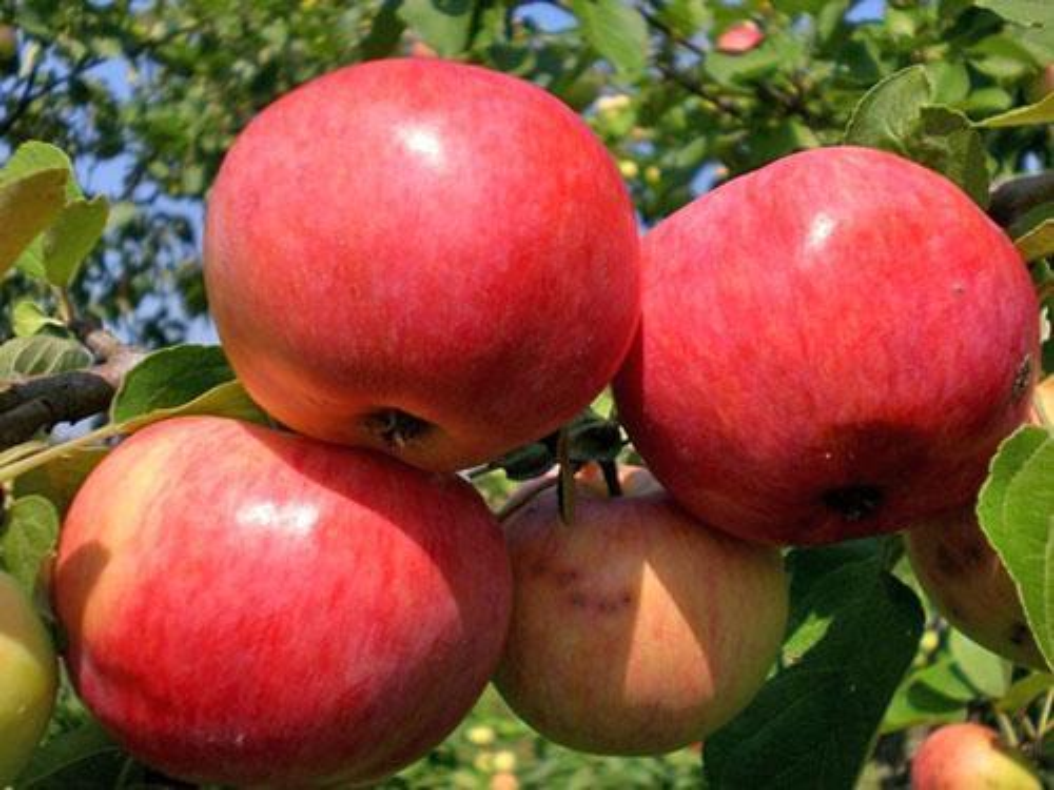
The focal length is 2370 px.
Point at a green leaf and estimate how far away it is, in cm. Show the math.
Position in the image: (922, 131)
Opposite edges: (867, 93), (987, 175)
Size in pixels = √((987 − 867)² + (175 − 93)²) = 145 px
Real size ≈ 3.0 cm
Depth = focal length × real size ÷ size in pixels = 2370 × 3.0 ÷ 145 = 49.0 cm
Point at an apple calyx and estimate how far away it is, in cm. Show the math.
Position in the image: (397, 426)
Opposite edges: (365, 422), (433, 428)
Size in pixels = √((433 − 365)² + (428 − 422)²) = 68 px
Real size ≈ 1.2 cm
Depth = focal length × real size ÷ size in pixels = 2370 × 1.2 ÷ 68 = 41.8 cm
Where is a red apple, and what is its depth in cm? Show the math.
Position in the image: (420, 262)
Opposite edges: (209, 215), (635, 304)
Size in pixels = √((635 − 209)² + (304 − 215)²) = 435 px
Real size ≈ 7.7 cm
Depth = focal length × real size ÷ size in pixels = 2370 × 7.7 ÷ 435 = 42.0 cm
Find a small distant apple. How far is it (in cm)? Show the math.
Position in the image: (635, 620)
Opposite edges: (515, 584), (772, 662)
Size in pixels = √((772 − 515)² + (662 − 584)²) = 269 px
Real size ≈ 5.4 cm
Depth = focal length × real size ÷ size in pixels = 2370 × 5.4 ÷ 269 = 47.6 cm
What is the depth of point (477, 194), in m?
0.415
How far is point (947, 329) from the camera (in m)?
0.433
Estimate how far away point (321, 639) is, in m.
0.421
